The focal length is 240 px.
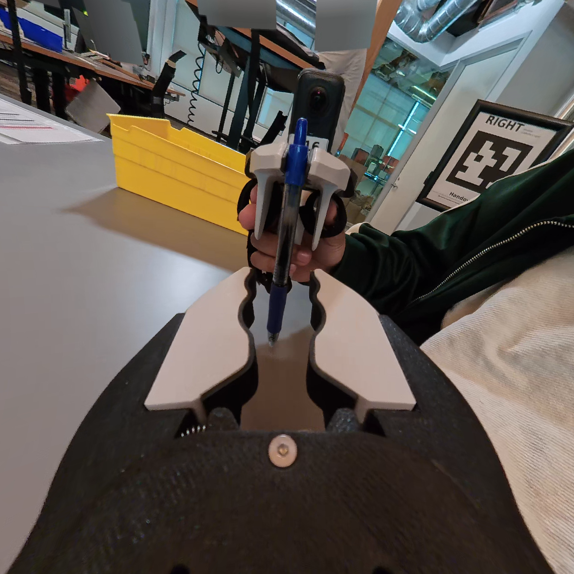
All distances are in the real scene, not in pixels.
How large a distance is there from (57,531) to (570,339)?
310mm

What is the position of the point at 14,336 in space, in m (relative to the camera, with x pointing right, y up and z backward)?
(-0.185, -0.034, -0.163)

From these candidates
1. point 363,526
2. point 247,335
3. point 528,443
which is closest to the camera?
point 363,526

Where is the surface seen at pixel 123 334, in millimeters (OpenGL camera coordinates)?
(-133, -39, -196)

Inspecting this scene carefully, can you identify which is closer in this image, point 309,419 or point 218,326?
point 218,326

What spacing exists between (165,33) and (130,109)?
341.5 cm

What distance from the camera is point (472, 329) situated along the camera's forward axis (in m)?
0.261

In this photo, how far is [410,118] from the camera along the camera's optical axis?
15.933 feet

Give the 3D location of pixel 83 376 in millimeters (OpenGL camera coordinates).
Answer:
(-136, -60, -161)

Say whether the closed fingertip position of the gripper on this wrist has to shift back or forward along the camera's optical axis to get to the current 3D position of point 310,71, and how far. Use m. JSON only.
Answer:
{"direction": "forward", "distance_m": 0.065}

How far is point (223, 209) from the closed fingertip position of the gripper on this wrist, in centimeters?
32.0

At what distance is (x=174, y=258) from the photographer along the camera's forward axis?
307mm

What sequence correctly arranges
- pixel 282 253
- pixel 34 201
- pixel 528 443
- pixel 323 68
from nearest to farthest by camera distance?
pixel 282 253
pixel 528 443
pixel 34 201
pixel 323 68

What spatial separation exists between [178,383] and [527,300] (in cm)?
31.4

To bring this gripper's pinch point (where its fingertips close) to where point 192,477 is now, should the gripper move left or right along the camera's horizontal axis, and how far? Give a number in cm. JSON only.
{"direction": "left", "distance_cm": 1.7}

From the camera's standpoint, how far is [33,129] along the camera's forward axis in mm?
453

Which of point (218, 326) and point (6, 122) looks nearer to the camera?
point (218, 326)

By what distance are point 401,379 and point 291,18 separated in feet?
21.812

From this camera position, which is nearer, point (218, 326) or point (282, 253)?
point (218, 326)

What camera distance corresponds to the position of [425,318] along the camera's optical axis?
34.7 cm

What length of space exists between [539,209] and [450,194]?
0.642 metres

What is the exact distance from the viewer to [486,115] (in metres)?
0.711

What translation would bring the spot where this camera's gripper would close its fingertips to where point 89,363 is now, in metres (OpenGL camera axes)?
(-0.137, -0.064, -0.025)

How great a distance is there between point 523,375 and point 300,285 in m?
0.272

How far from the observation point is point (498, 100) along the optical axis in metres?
2.278

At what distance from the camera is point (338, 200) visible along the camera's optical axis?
178 millimetres

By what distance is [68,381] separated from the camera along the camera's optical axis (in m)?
0.156
